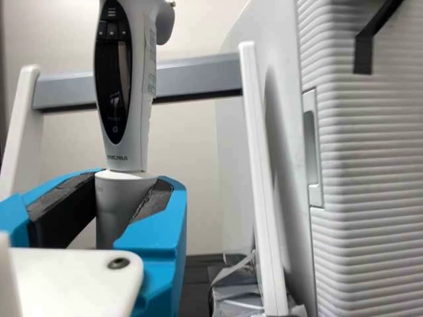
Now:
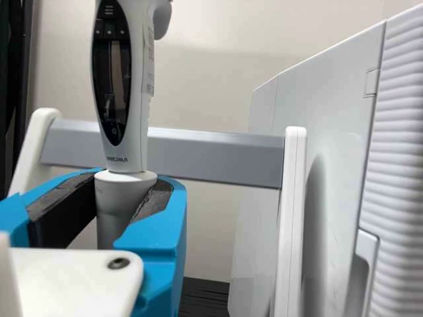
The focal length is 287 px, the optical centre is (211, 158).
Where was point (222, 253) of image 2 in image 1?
[214, 231]
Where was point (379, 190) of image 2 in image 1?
[311, 55]
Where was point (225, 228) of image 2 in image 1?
[213, 207]
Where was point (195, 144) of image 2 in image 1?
[167, 70]
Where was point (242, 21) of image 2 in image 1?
[196, 18]
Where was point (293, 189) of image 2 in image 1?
[252, 86]
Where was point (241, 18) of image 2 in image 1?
[195, 15]
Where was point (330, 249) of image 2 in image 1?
[289, 128]
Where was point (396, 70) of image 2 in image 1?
out of view
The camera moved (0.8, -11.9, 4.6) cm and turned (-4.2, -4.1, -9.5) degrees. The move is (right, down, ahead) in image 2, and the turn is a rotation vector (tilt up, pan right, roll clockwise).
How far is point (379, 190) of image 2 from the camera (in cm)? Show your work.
Match in image 1: (311, 55)
Lens distortion: small
Without the rotation = (311, 55) rotated by (4.2, 4.1, 9.5) degrees = (356, 48)
Parallax in y = 48 − 190 = -142 px
Pixels from centre = 48 − 158 = -110 px
Depth = (focal length × move down − pixels from centre × move ahead) / parallax = (287 × (-11.9) − (-110) × 4.6) / (-142) = (-3415.3 − (-506)) / (-142) = -2909.3 / (-142) = 20.5 cm
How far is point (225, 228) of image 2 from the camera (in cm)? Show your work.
Match in image 1: (213, 207)
Lens distortion: small
Without the rotation = (213, 207) rotated by (4.2, 4.1, 9.5) degrees = (227, 187)
Parallax in y = 187 − 228 = -41 px
Pixels from centre = 187 − 158 = 29 px
Depth = (focal length × move down − pixels from centre × move ahead) / parallax = (287 × (-11.9) − 29 × 4.6) / (-41) = (-3415.3 − 133.4) / (-41) = -3548.7 / (-41) = 86.6 cm
